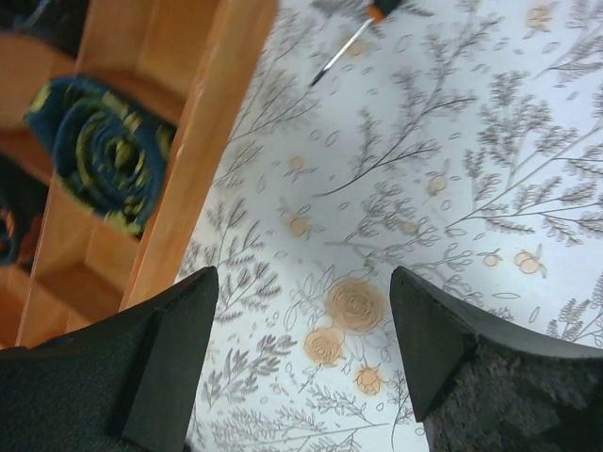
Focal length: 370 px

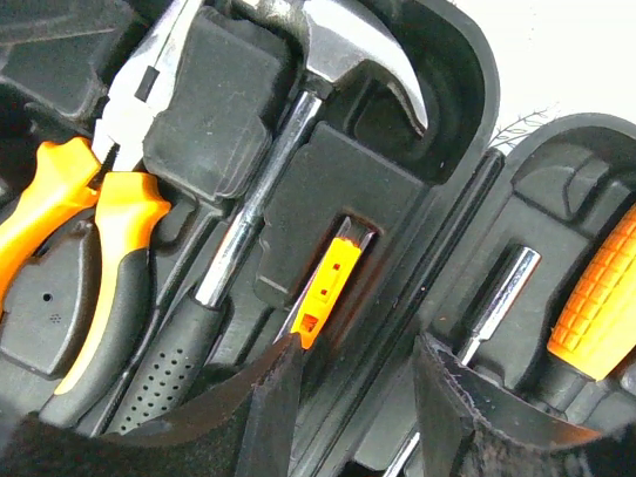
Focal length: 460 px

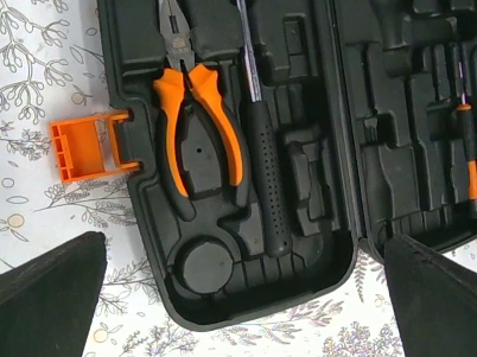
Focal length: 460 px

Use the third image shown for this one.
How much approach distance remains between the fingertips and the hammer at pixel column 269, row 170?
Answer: 12.2 centimetres.
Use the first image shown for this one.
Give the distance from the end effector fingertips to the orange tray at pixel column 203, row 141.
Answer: 12.7 centimetres.
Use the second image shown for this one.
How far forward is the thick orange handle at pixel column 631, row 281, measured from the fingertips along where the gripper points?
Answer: 1.3 centimetres.
